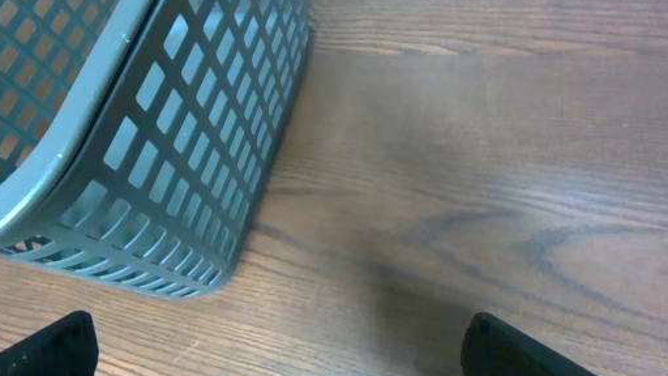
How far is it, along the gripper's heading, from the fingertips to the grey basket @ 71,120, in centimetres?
~8.7 centimetres
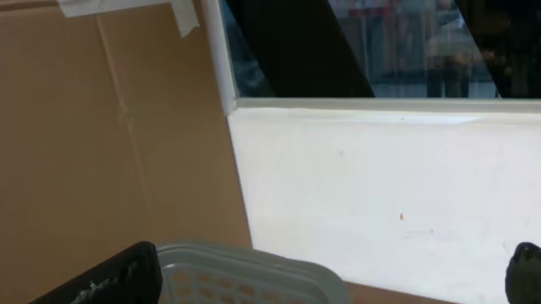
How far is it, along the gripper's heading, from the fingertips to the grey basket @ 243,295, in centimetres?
~27.4 centimetres
